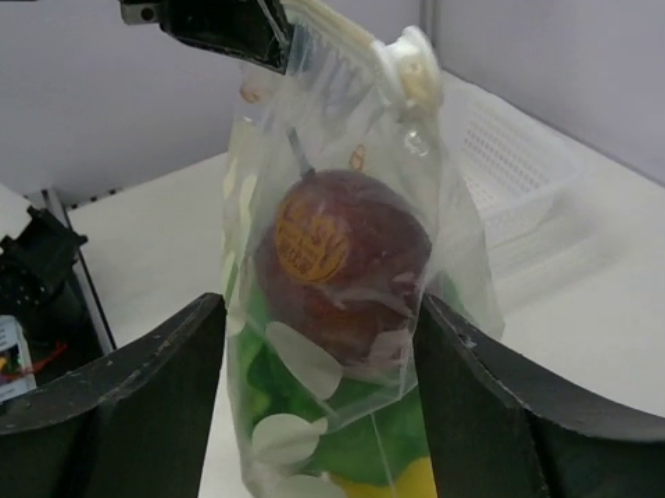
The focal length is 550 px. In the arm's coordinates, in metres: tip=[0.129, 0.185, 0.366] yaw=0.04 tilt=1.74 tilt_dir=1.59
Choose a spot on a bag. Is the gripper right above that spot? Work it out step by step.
Bag: at (335, 357)
Where the gripper would land: (320, 336)
Error right in the picture ~ 0.004 m
Error up in the picture ~ -0.003 m
Picture right, in the arm's axes = (cos(yaw), sin(yaw)) = (cos(0.04), sin(0.04)) = (0.999, 0.040)
Picture up, in the arm's axes = (-sin(yaw), cos(yaw)) = (-0.040, 0.999)
Move = error right * picture right + error up * picture up = 0.004 * (0.999, 0.040) + (-0.003) * (-0.040, 0.999) = (0.004, -0.003) m
New position = tip + move = (0.129, 0.185) + (0.004, -0.003) = (0.133, 0.182) m
Distance to move = sqrt(0.004**2 + (-0.003)**2) = 0.005 m
Lined up (within 0.02 m)? 0.005 < 0.02, so yes
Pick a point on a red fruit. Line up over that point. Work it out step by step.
Red fruit: at (360, 271)
Where the gripper would land: (320, 336)
Error right in the picture ~ 0.012 m
Error up in the picture ~ 0.010 m
Picture right, in the arm's axes = (cos(yaw), sin(yaw)) = (cos(0.04), sin(0.04)) = (0.999, 0.040)
Picture up, in the arm's axes = (-sin(yaw), cos(yaw)) = (-0.040, 0.999)
Move = error right * picture right + error up * picture up = 0.012 * (0.999, 0.040) + 0.010 * (-0.040, 0.999) = (0.012, 0.010) m
New position = tip + move = (0.129, 0.185) + (0.012, 0.010) = (0.141, 0.195) m
Distance to move = sqrt(0.012**2 + 0.010**2) = 0.016 m
Lined up already (within 0.02 m)? 0.016 < 0.02, so yes
